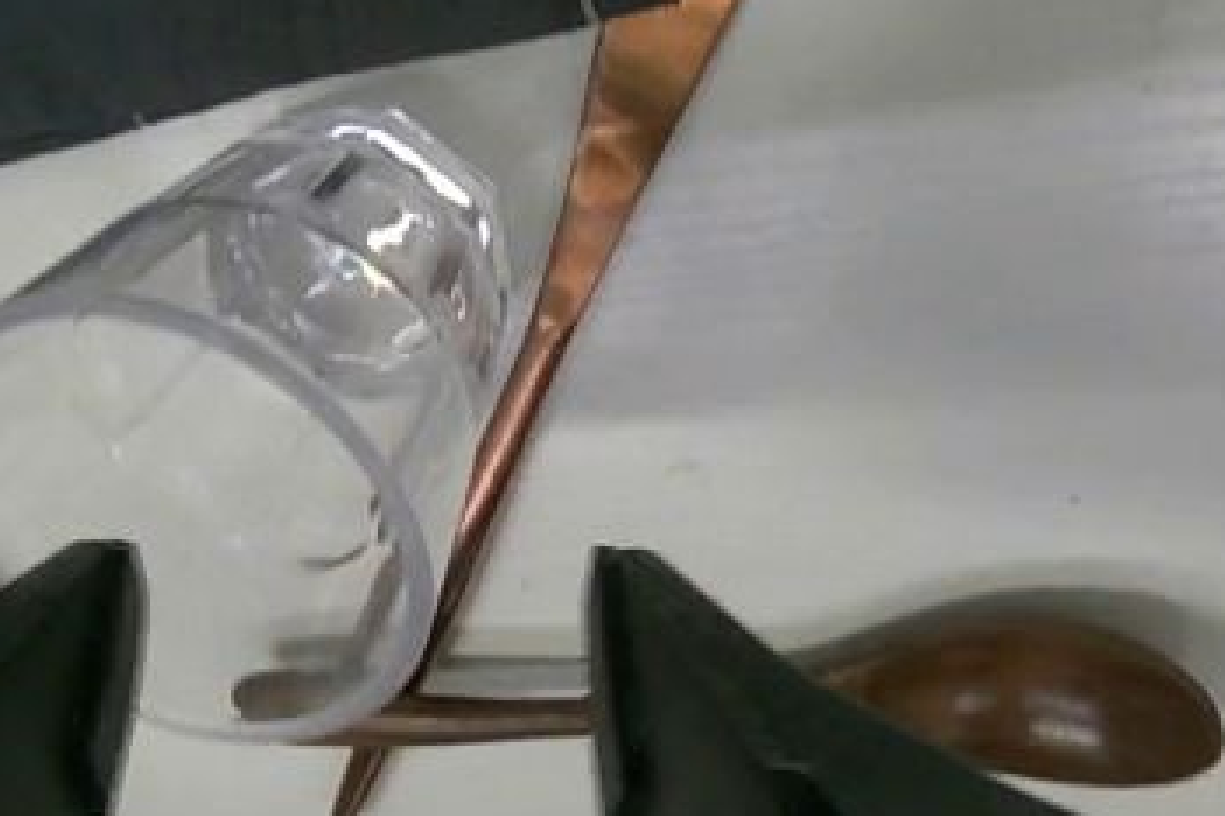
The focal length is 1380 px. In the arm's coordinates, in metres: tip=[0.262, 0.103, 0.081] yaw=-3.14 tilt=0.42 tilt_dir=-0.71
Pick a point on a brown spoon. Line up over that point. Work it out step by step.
Brown spoon: pixel (1013, 698)
Where the gripper would land: (525, 284)
Error right in the picture: about 0.080 m
Error up in the picture: about -0.052 m
Picture right, in the arm's axes = (cos(yaw), sin(yaw)) = (cos(-3.14), sin(-3.14)) = (-1.000, -0.002)
Picture up, in the arm's axes = (-sin(yaw), cos(yaw)) = (0.002, -1.000)
Move = error right * picture right + error up * picture up = 0.080 * (-1.000, -0.002) + (-0.052) * (0.002, -1.000) = (-0.080, 0.052) m
Goal = tip + move = (0.262, 0.103) + (-0.080, 0.052) = (0.182, 0.155) m
Distance to move = sqrt((-0.080)^2 + 0.052^2) = 0.095 m
Lined up to begin with (within 0.02 m)? 0.095 >= 0.02, so no
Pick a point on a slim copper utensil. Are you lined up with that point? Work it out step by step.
Slim copper utensil: pixel (610, 166)
Where the gripper would land: (525, 284)
Error right in the picture: about 0.011 m
Error up in the picture: about 0.020 m
Picture right, in the arm's axes = (cos(yaw), sin(yaw)) = (cos(-3.14), sin(-3.14)) = (-1.000, -0.002)
Picture up, in the arm's axes = (-sin(yaw), cos(yaw)) = (0.002, -1.000)
Move = error right * picture right + error up * picture up = 0.011 * (-1.000, -0.002) + 0.020 * (0.002, -1.000) = (-0.011, -0.020) m
Goal = tip + move = (0.262, 0.103) + (-0.011, -0.020) = (0.251, 0.083) m
Distance to move = sqrt((-0.011)^2 + (-0.020)^2) = 0.023 m
Lined up (within 0.02 m)? 0.023 >= 0.02, so no
